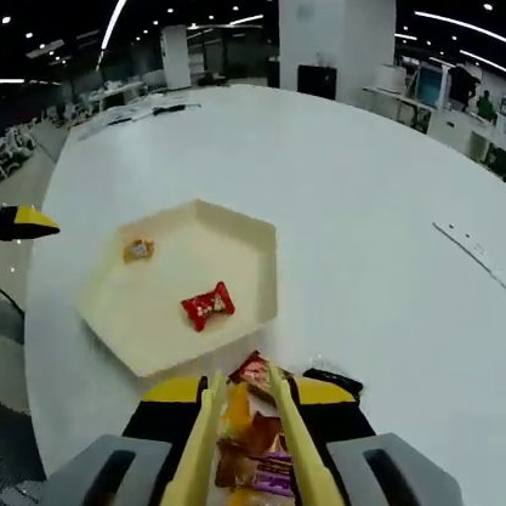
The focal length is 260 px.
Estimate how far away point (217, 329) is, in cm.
22.3
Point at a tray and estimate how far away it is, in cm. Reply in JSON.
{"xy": [208, 243], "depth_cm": 30.1}
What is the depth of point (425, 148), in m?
0.588
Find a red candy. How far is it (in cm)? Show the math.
Location: (215, 302)
Endpoints: (188, 317), (228, 297)
Size in pixels = sqrt((228 - 188)^2 + (317 - 297)^2) = 45 px
True size: about 4.0 cm
Distance from the camera = focal length * true size / size in pixels = 260 * 4.0 / 45 = 23.1 cm
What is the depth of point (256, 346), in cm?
21.6
